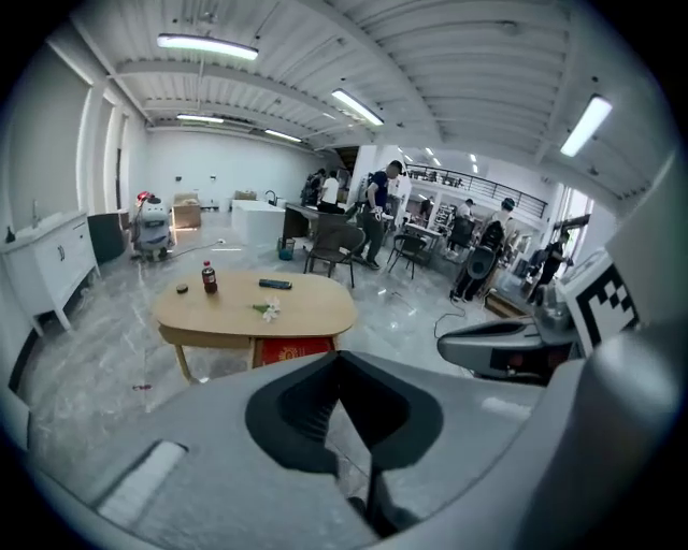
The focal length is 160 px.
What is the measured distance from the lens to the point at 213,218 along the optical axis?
3.55 m

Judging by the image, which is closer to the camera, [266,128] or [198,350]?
[198,350]

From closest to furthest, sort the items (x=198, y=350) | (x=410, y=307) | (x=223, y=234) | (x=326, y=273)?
1. (x=198, y=350)
2. (x=410, y=307)
3. (x=326, y=273)
4. (x=223, y=234)

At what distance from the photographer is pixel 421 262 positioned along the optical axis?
341.8cm

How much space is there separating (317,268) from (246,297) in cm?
150.5

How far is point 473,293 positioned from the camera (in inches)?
88.41

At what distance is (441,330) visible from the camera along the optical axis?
148.2 centimetres

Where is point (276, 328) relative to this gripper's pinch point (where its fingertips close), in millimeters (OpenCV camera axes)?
(-256, 166, 489)

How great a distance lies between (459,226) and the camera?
3.12m

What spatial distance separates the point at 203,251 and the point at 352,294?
7.119ft

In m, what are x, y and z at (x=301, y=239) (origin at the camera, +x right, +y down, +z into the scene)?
(-0.620, -0.550, 2.576)

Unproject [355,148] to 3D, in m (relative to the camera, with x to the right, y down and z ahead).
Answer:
(0.518, -4.115, 4.604)

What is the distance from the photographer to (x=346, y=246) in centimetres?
179.7

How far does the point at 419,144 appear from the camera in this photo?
2.92 metres

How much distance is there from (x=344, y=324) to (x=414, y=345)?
91.0 cm

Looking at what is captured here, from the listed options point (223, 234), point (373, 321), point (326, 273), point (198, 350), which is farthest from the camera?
point (223, 234)

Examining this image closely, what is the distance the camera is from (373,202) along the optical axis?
2057mm

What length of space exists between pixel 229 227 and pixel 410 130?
454.1 centimetres

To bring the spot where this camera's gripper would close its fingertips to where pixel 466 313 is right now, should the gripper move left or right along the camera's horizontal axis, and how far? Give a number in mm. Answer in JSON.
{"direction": "right", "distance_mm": 1742}

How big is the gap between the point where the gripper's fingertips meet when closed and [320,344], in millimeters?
597

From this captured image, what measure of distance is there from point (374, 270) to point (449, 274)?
1.88 metres

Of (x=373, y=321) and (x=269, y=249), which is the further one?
(x=269, y=249)

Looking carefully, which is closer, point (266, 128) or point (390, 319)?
point (390, 319)

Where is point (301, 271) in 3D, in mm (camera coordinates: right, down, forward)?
(-486, -19, 2039)

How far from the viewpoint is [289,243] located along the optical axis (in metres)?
2.29

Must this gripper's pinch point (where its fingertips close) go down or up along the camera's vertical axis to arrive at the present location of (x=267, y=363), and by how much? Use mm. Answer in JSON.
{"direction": "down", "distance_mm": 275}

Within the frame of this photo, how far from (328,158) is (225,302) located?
6374mm
